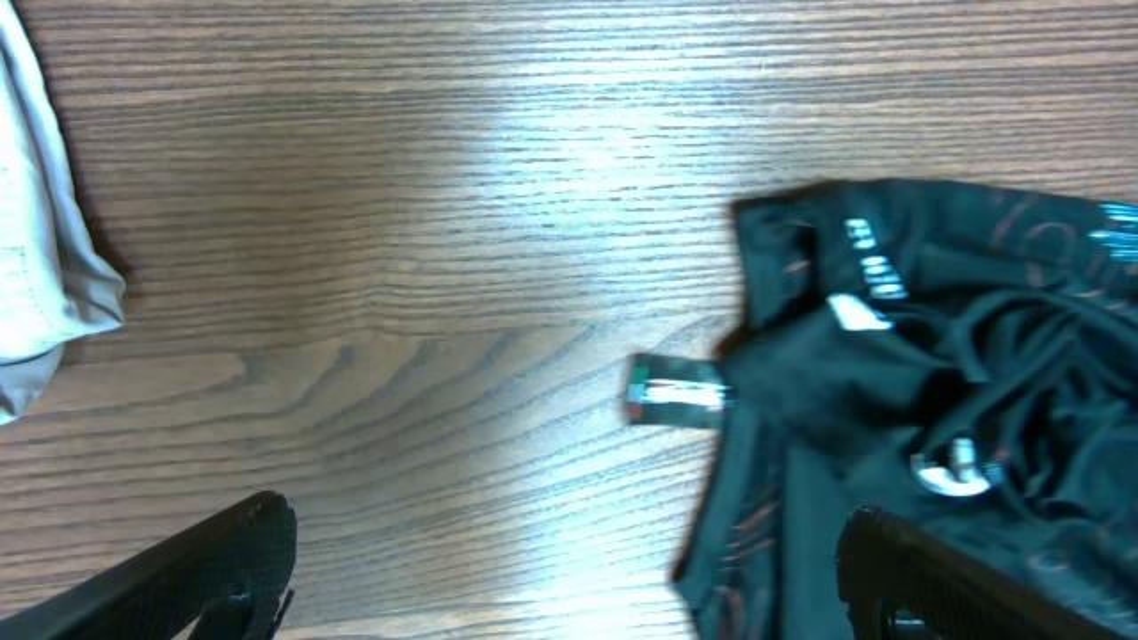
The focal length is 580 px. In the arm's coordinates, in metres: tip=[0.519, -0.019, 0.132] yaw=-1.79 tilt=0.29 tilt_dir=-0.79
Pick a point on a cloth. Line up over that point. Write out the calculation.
Cloth: pixel (61, 287)
Going straight down, the gripper lands at: (512, 333)
Gap right in the image ~ -0.135 m
Gap up in the image ~ 0.024 m
Image right, in the arm's axes = (cos(yaw), sin(yaw)) = (cos(-1.79), sin(-1.79)) = (-0.217, -0.976)
Image up, in the arm's axes = (-sin(yaw), cos(yaw)) = (0.976, -0.217)
Move = gap right * image right + gap up * image up = -0.135 * (-0.217, -0.976) + 0.024 * (0.976, -0.217) = (0.053, 0.127) m
Target = tip + move = (0.519, -0.019) + (0.053, 0.127) = (0.572, 0.108) m
Length of the move = sqrt(0.053**2 + 0.127**2) = 0.138 m
Lined up before moving (within 0.02 m)? 0.138 >= 0.02, so no
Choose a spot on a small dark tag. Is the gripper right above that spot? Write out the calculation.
Small dark tag: pixel (678, 392)
Going straight down, the gripper lands at: (512, 333)
Gap right in the image ~ 0.070 m
Gap up in the image ~ -0.028 m
Image right, in the arm's axes = (cos(yaw), sin(yaw)) = (cos(-1.79), sin(-1.79)) = (-0.217, -0.976)
Image up, in the arm's axes = (-sin(yaw), cos(yaw)) = (0.976, -0.217)
Move = gap right * image right + gap up * image up = 0.070 * (-0.217, -0.976) + (-0.028) * (0.976, -0.217) = (-0.043, -0.062) m
Target = tip + move = (0.519, -0.019) + (-0.043, -0.062) = (0.476, -0.081) m
Length of the move = sqrt((-0.043)**2 + (-0.062)**2) = 0.075 m
Lined up (within 0.02 m)? 0.075 >= 0.02, so no
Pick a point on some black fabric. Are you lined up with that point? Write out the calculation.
Black fabric: pixel (1001, 363)
Going straight down, the gripper lands at: (512, 333)
Gap right in the image ~ 0.214 m
Gap up in the image ~ -0.016 m
Image right, in the arm's axes = (cos(yaw), sin(yaw)) = (cos(-1.79), sin(-1.79)) = (-0.217, -0.976)
Image up, in the arm's axes = (-sin(yaw), cos(yaw)) = (0.976, -0.217)
Move = gap right * image right + gap up * image up = 0.214 * (-0.217, -0.976) + (-0.016) * (0.976, -0.217) = (-0.062, -0.205) m
Target = tip + move = (0.519, -0.019) + (-0.062, -0.205) = (0.457, -0.224) m
Length of the move = sqrt((-0.062)**2 + (-0.205)**2) = 0.214 m
Lined up (within 0.02 m)? 0.214 >= 0.02, so no
